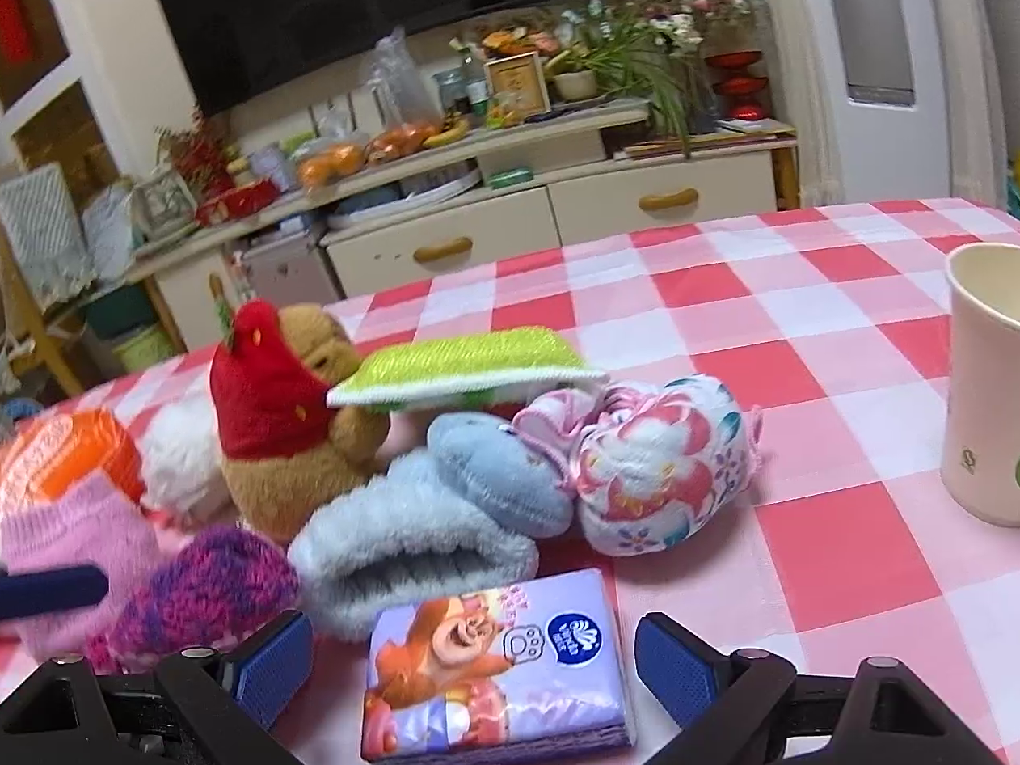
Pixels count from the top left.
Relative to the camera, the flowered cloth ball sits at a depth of 15.4 cm.
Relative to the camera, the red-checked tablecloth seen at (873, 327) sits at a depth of 23.8 cm.
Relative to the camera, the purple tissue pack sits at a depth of 14.0 cm.
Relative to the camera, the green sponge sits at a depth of 19.2 cm.
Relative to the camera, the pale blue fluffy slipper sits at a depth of 17.4 cm.
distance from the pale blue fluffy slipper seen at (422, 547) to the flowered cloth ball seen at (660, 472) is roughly 7.1 cm
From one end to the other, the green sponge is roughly 8.3 cm.
